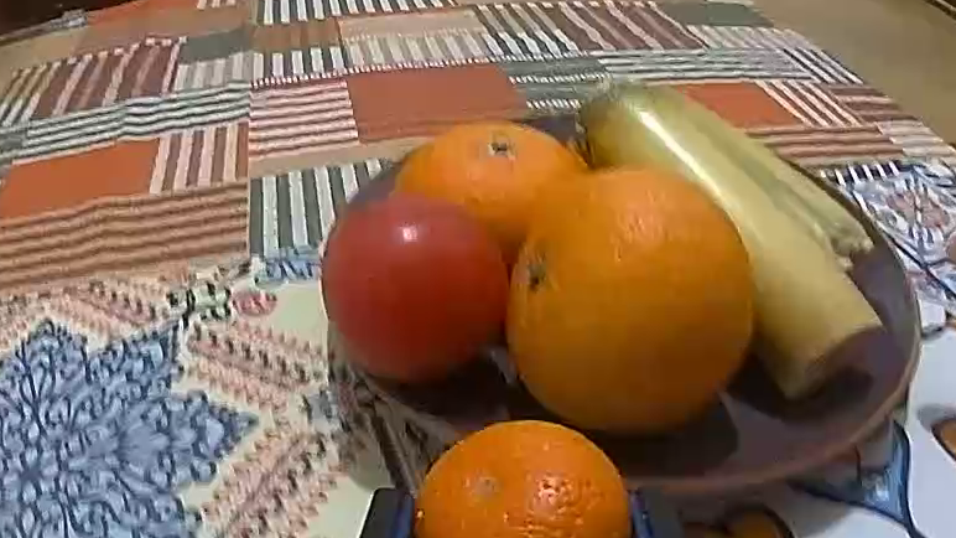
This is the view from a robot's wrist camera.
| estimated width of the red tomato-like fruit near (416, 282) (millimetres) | 47 |
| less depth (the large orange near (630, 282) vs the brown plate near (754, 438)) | large orange |
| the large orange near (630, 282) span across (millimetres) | 58 |
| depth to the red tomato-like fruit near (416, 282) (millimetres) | 181 |
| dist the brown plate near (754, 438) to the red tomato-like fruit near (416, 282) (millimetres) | 100 |
